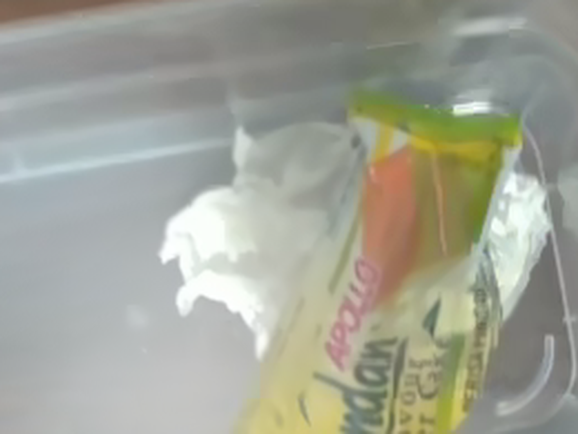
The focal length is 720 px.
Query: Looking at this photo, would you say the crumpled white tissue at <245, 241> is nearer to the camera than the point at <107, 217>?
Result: Yes
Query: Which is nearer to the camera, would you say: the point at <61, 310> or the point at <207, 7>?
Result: I'd say the point at <207, 7>.
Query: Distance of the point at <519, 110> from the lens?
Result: The point at <519, 110> sits about 0.247 m away.
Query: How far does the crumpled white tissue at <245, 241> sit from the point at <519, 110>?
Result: I'd say 0.105 m.
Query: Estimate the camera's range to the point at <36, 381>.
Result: Its depth is about 0.273 m.
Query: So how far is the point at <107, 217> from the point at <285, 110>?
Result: 0.077 m
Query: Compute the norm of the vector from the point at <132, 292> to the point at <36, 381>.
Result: I get 0.048 m.
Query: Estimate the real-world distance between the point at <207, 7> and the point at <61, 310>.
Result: Roughly 0.145 m in a straight line.
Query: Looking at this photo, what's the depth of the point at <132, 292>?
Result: That's 0.271 m.
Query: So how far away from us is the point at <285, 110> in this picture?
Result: I'd say 0.267 m.
